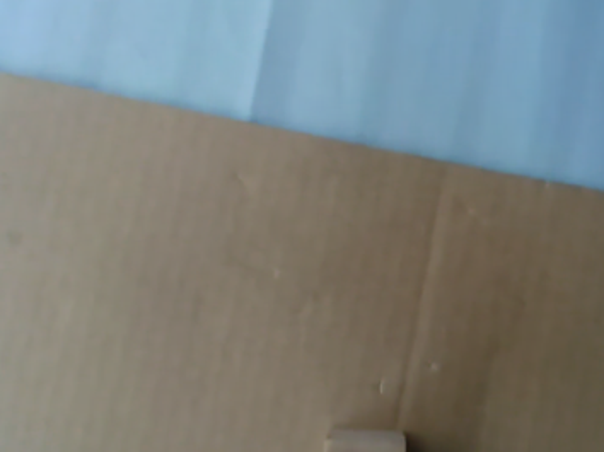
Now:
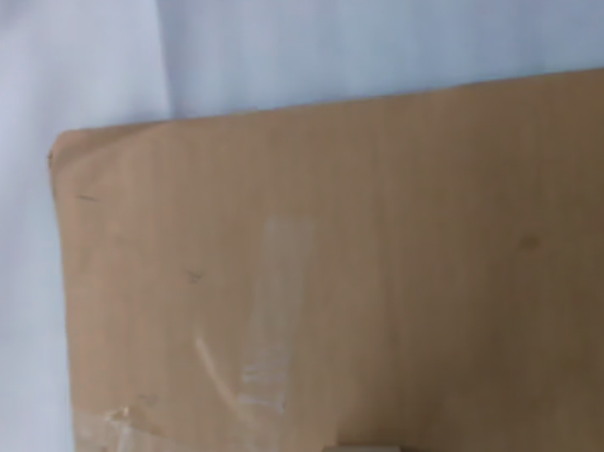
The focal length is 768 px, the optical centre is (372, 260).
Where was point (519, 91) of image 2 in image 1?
[58, 95]
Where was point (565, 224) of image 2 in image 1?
[53, 228]
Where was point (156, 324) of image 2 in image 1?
out of view
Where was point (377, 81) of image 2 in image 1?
out of view
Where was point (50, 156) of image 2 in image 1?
out of view
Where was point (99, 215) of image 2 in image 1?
out of view
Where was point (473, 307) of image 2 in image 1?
out of view
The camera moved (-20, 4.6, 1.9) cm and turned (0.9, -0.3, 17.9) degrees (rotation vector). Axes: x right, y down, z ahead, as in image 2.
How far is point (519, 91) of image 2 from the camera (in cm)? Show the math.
Match in image 1: (58, 95)
Lens distortion: small
With the camera's turn undone = (58, 95) rotated by (-0.9, 0.3, -17.9) degrees = (30, 211)
Parallax in x = 30 − 519 = -489 px
Pixels from centre = 30 − 372 = -342 px
Depth = (focal length × move right − pixels from centre × move ahead) / parallax = (768 × (-20) − (-342) × 1.9) / (-489) = (-15360 − (-649.8)) / (-489) = -14710.2 / (-489) = 30.1 cm
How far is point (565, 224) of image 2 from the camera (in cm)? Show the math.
Match in image 1: (53, 228)
Lens distortion: small
With the camera's turn undone = (53, 228) rotated by (-0.9, 0.3, -17.9) degrees = (65, 339)
Parallax in x = 65 − 565 = -500 px
Pixels from centre = 65 − 372 = -307 px
Depth = (focal length × move right − pixels from centre × move ahead) / parallax = (768 × (-20) − (-307) × 1.9) / (-500) = (-15360 − (-583.3)) / (-500) = -14776.7 / (-500) = 29.6 cm
